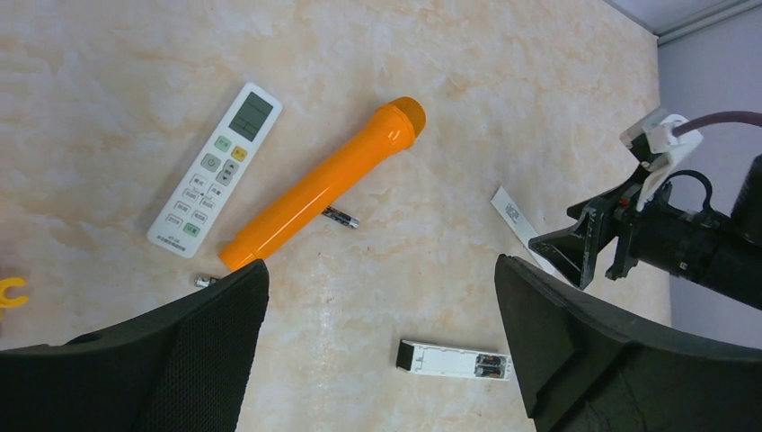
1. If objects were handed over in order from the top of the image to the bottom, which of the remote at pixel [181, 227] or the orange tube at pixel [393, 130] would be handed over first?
the orange tube
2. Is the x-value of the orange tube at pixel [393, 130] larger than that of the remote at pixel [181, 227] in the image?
yes
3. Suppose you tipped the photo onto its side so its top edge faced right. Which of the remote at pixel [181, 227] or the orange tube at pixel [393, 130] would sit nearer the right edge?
the orange tube
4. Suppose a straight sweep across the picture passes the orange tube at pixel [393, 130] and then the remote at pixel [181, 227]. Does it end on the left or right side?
left
